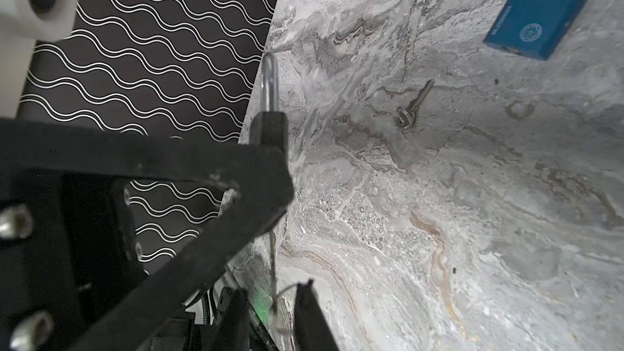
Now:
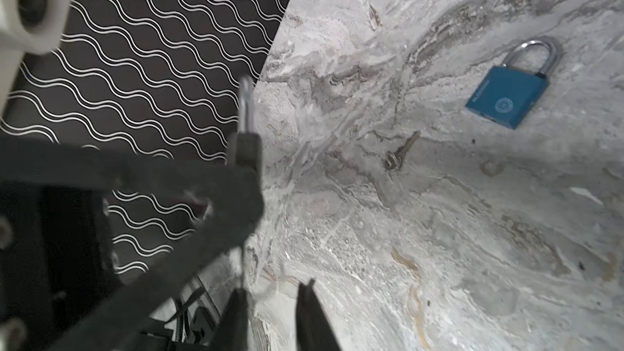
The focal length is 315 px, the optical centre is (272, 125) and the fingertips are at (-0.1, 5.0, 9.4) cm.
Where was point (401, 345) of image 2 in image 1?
[427, 318]
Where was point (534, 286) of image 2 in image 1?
[581, 243]
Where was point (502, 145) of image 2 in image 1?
[532, 81]
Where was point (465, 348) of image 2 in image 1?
[499, 319]
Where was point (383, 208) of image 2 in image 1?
[398, 171]
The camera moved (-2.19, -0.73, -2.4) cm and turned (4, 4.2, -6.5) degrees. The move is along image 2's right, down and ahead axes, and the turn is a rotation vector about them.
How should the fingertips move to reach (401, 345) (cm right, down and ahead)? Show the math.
Match in image 1: (427, 318)
Lens distortion: small
With the camera's turn undone = (427, 318) rotated by (-4, -4.2, 6.5) degrees = (382, 359)
Disparity in x = 382 − 401 = -19 px
Pixels from centre = 382 − 272 = 110 px
Depth = (focal length × move right − pixels from centre × move ahead) ÷ disparity = (315 × (-2.19) − 110 × (-2.4)) ÷ (-19) = (-689.85 − (-264)) ÷ (-19) = -425.85 ÷ (-19) = 22.4 cm
Right of the camera ≈ 9.3 cm
Down from the camera ≈ 14.7 cm
From the fingertips = (right, down, depth) − fingertips = (9.3, 14.7, 22.4) − (-0.1, 5.0, 9.4) = (9.4, 9.7, 13.0) cm
Between the fingers? no
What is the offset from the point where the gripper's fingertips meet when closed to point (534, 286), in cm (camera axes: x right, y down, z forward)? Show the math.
Match in image 1: (581, 243)
Lens distortion: small
With the camera's turn undone = (581, 243) rotated by (-4, -4.2, 6.5) degrees = (532, 292)
Disparity in y = 292 − 286 = 6 px, too small to triangulate
Depth ≈ 17.8 cm
Right of the camera ≈ 15.0 cm
Down from the camera ≈ 8.5 cm
From the fingertips = (right, down, depth) − fingertips = (15.0, 8.5, 17.8) − (-0.1, 5.0, 9.4) = (15.1, 3.5, 8.4) cm
Between the fingers? no
